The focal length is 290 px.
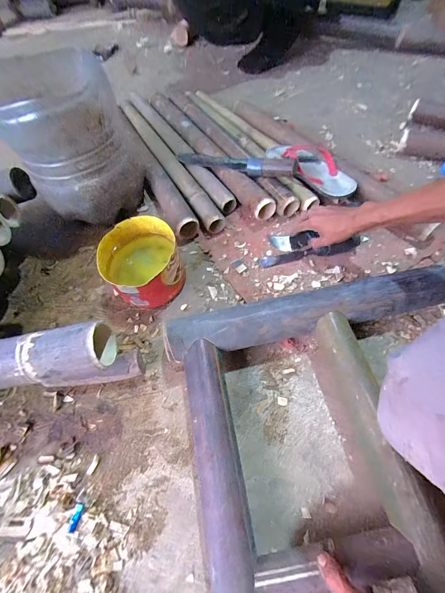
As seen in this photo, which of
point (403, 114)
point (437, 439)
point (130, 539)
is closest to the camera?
point (437, 439)

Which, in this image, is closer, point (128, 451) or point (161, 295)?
point (128, 451)

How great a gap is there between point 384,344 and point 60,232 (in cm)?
69.6

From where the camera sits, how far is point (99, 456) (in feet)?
1.46

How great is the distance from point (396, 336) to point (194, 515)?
1.411ft

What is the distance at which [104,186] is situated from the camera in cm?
59.1

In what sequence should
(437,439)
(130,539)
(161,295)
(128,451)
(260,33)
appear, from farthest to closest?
(260,33) → (161,295) → (128,451) → (130,539) → (437,439)

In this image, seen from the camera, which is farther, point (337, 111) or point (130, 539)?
point (337, 111)

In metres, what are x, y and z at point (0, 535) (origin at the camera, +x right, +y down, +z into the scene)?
(-0.305, 0.329, 0.395)

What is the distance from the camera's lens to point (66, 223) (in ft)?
2.10

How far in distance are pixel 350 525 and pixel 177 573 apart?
234 mm

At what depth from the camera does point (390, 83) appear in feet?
2.72

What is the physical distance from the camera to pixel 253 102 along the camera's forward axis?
0.84 meters

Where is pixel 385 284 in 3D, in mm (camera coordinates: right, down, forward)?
(268, -19, 472)

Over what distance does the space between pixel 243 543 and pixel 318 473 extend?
5.67 inches

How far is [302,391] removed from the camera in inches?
18.72

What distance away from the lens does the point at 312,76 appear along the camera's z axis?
0.90 metres

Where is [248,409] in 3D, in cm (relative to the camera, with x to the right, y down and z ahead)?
(4.3, 18.4, 46.8)

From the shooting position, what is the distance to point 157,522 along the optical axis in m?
0.40

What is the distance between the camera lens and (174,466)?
0.43 metres

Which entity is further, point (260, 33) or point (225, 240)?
point (260, 33)

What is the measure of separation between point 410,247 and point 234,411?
46.8cm

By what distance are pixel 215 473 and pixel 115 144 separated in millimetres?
601
